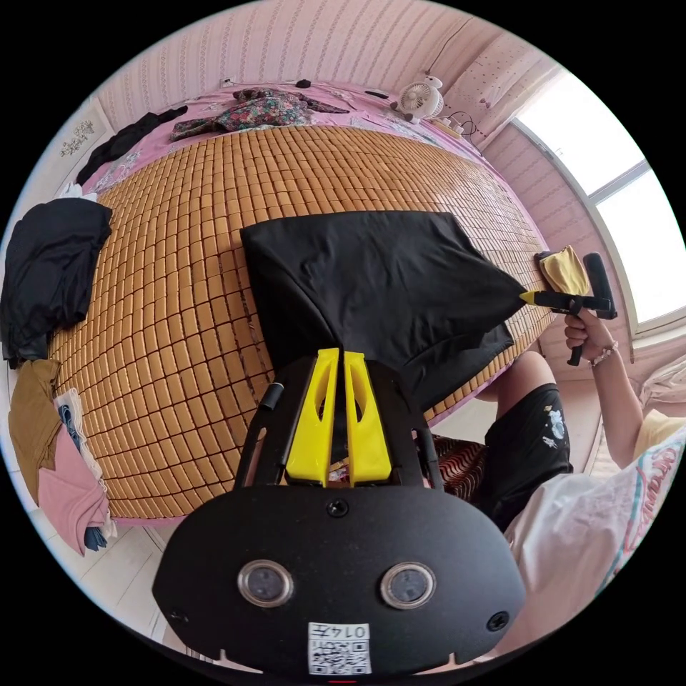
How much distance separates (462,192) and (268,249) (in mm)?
709

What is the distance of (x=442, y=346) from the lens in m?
0.343

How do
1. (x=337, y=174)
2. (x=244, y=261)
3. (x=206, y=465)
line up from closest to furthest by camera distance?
(x=206, y=465) < (x=244, y=261) < (x=337, y=174)

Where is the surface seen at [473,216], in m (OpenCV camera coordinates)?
(0.414, -0.431, 0.486)

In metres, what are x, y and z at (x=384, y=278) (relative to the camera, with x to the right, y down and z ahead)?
(0.070, -0.129, 0.342)

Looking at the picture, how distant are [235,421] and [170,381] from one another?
0.120 meters

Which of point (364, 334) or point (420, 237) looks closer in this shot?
point (364, 334)

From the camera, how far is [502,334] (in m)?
0.405

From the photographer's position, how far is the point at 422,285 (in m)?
0.359

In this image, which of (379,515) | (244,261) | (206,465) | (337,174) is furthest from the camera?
(337,174)

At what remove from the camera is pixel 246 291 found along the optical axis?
278 millimetres

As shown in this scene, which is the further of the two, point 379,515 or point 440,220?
point 440,220

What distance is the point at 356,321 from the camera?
31.4 centimetres

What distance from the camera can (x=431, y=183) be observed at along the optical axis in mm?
466

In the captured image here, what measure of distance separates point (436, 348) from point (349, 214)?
0.316 m

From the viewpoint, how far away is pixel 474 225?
1.552 ft

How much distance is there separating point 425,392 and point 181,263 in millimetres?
479

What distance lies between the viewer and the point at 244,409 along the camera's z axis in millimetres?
251

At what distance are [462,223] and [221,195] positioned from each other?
2.030 ft

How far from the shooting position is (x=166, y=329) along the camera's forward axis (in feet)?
0.772

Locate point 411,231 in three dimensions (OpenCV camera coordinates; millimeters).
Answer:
(147, -264, 387)

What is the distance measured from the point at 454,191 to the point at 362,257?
0.524 meters

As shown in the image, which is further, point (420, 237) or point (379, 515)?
point (420, 237)
